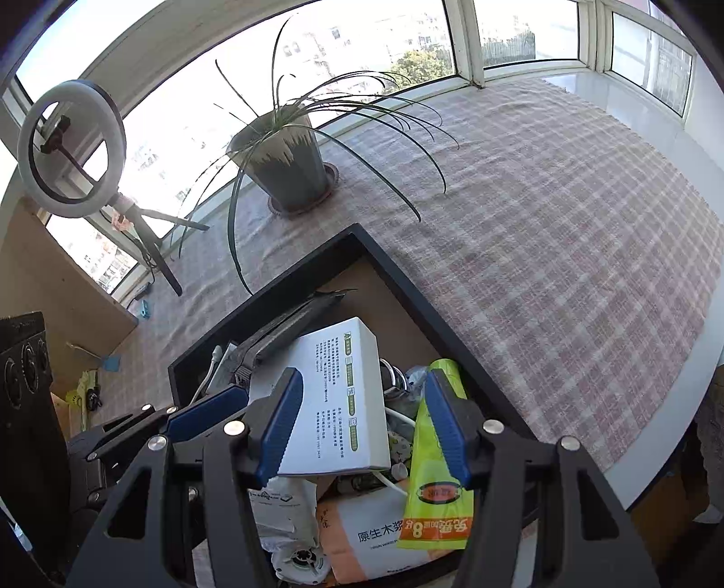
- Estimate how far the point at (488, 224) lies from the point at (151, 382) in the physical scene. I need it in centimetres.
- about 58.8 centimetres
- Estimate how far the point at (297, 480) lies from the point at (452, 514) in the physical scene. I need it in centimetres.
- about 11.5 centimetres
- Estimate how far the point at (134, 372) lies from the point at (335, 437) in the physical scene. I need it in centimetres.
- about 49.1 centimetres
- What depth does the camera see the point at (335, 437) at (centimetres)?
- about 17.3 centimetres
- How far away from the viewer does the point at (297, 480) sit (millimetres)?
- about 174 millimetres
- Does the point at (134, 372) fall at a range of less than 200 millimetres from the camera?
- no
